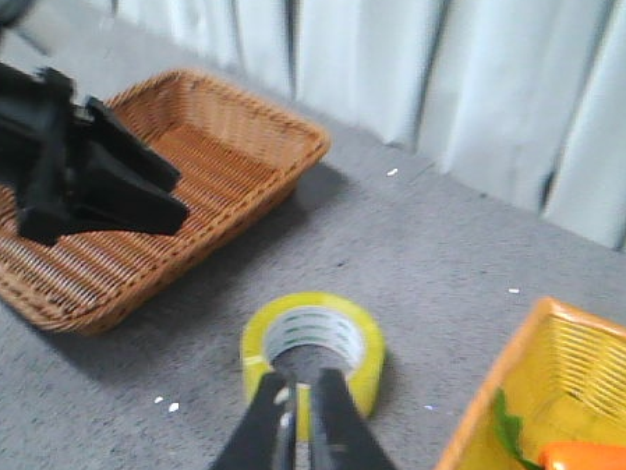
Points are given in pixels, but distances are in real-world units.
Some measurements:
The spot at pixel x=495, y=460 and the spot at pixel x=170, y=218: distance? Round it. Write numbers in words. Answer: Twenty-seven centimetres.
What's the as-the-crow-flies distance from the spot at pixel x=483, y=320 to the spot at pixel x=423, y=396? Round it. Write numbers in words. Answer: Ten centimetres.
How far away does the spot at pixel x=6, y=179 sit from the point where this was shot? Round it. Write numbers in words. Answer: Thirty-six centimetres.
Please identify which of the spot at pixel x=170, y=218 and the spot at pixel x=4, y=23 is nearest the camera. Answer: The spot at pixel x=4, y=23.
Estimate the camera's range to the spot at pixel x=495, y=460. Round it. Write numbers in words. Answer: Forty-seven centimetres.
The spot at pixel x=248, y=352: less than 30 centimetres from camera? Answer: Nope.
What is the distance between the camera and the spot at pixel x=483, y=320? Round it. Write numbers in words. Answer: Sixty-one centimetres.
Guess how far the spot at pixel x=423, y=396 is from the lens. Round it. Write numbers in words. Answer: Fifty-five centimetres.
